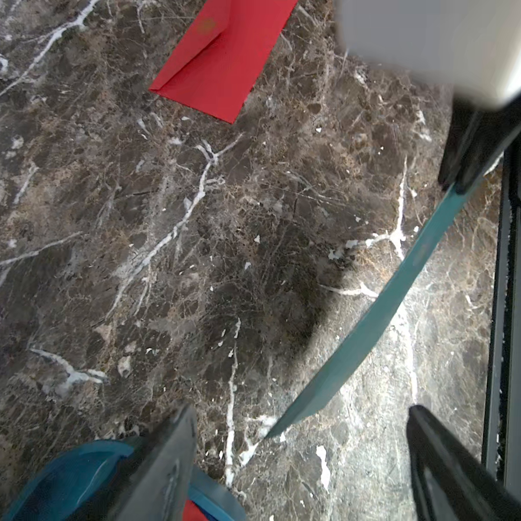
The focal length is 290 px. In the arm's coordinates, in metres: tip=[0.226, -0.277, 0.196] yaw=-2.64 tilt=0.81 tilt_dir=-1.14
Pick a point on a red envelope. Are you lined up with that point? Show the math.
Red envelope: pixel (212, 67)
Where the gripper would land, going straight down: (280, 382)
Error right in the picture ≈ -0.088 m
Error up in the picture ≈ 0.343 m
Picture right, in the arm's axes = (cos(yaw), sin(yaw)) = (cos(-2.64), sin(-2.64)) = (-0.877, -0.481)
Picture up, in the arm's axes = (-sin(yaw), cos(yaw)) = (0.481, -0.877)
Move = error right · picture right + error up · picture up = -0.088 · (-0.877, -0.481) + 0.343 · (0.481, -0.877) = (0.242, -0.258) m
Target = tip + move = (0.226, -0.277) + (0.242, -0.258) = (0.468, -0.535) m
Distance to move = √(0.242² + (-0.258)²) = 0.354 m
Lined up (within 0.02 m)? 0.354 ≥ 0.02, so no
